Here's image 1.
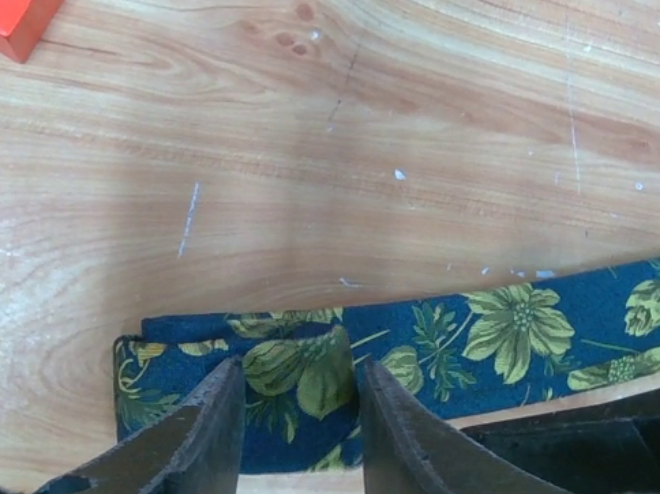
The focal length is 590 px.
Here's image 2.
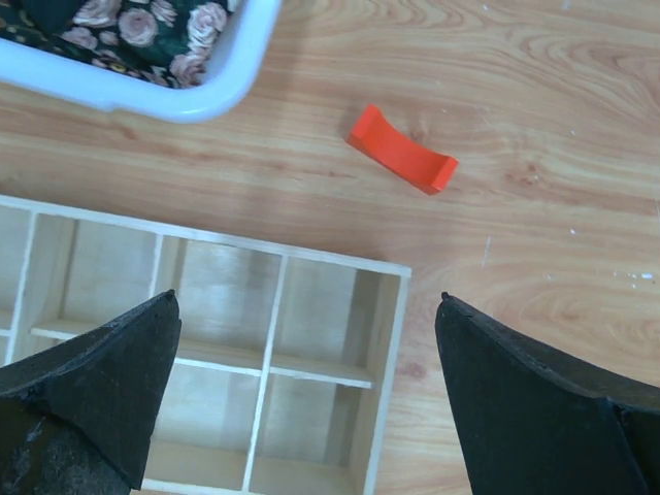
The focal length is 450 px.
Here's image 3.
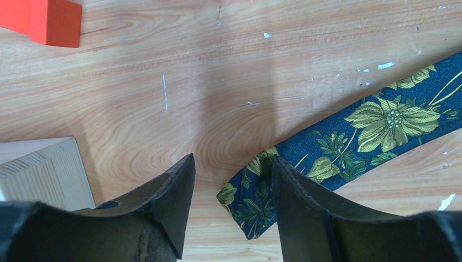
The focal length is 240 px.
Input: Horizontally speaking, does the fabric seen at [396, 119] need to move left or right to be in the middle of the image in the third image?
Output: Left
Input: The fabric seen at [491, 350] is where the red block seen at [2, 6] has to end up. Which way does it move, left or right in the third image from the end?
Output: Right
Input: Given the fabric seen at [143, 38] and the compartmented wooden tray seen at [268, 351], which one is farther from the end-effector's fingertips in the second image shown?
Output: The fabric
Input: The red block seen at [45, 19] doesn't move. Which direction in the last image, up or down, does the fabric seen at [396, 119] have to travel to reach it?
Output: Up
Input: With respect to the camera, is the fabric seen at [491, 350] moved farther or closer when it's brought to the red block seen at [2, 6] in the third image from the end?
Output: Closer
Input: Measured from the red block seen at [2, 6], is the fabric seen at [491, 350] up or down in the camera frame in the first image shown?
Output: Down
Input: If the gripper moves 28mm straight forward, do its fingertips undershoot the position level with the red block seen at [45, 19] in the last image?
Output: Yes
